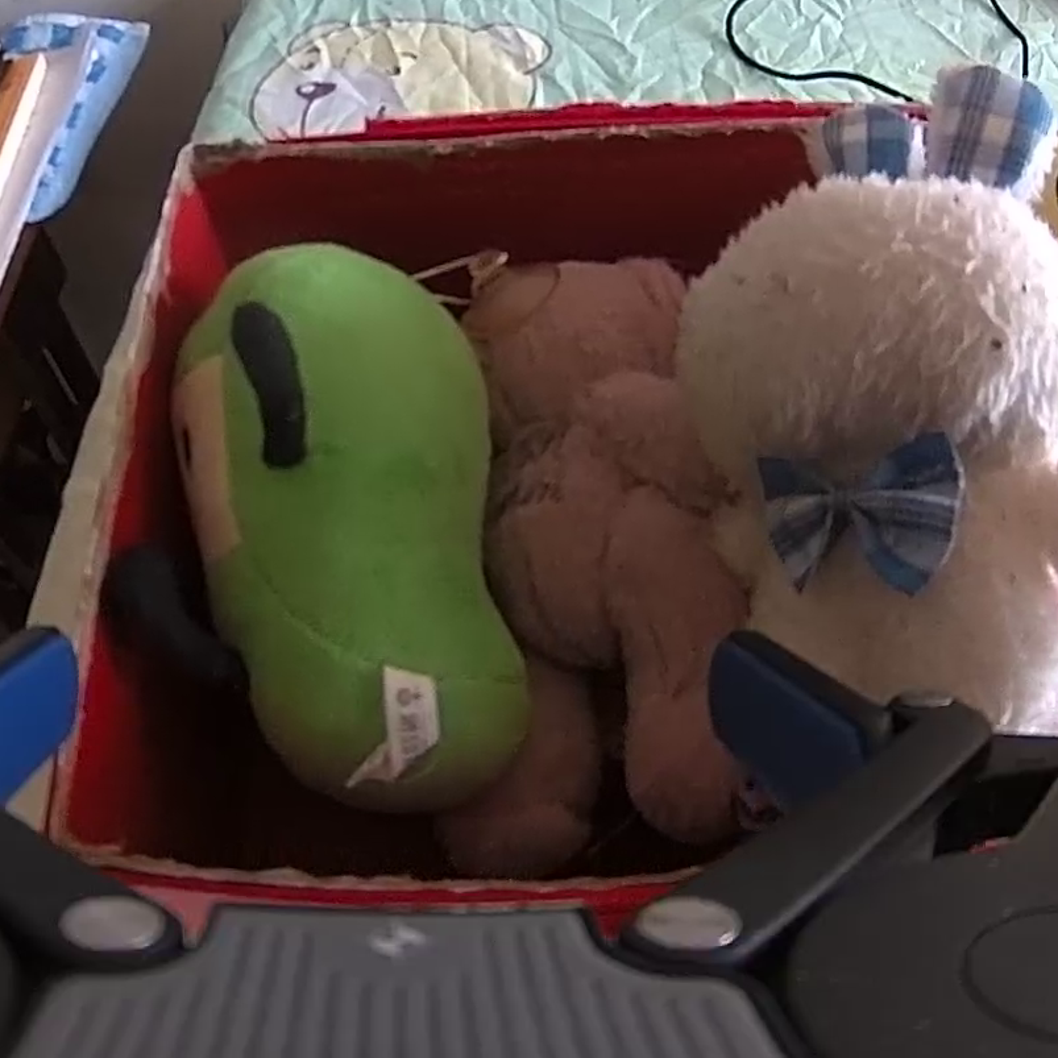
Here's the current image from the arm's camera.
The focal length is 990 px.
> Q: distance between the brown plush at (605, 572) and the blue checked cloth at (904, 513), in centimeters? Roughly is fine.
Estimated: 7cm.
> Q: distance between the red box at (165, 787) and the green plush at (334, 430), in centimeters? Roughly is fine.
Estimated: 8cm.
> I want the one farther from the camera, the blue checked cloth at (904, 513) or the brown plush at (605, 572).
The brown plush is the more distant one.
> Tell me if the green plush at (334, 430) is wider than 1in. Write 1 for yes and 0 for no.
1
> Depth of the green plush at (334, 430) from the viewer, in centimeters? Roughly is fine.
Looks like 19cm.
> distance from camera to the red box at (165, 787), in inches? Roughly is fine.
I'd estimate 7in.
